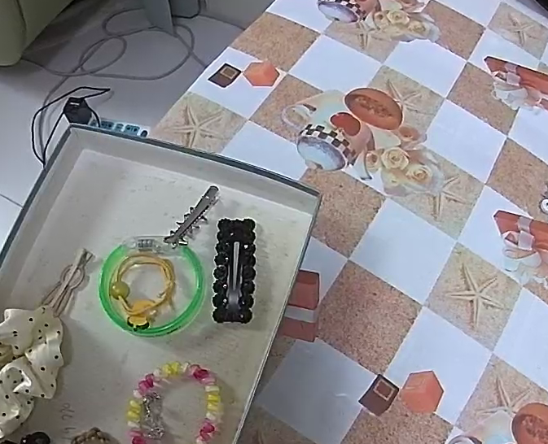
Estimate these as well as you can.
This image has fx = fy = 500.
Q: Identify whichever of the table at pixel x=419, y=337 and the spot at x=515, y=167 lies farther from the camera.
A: spot at x=515, y=167
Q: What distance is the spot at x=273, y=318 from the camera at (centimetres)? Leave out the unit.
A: 35.0
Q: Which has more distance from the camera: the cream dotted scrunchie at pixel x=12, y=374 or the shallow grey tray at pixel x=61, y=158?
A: shallow grey tray
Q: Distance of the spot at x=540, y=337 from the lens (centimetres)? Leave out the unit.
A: 35.0
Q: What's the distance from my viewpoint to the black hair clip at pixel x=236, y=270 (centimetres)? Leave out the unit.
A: 35.4
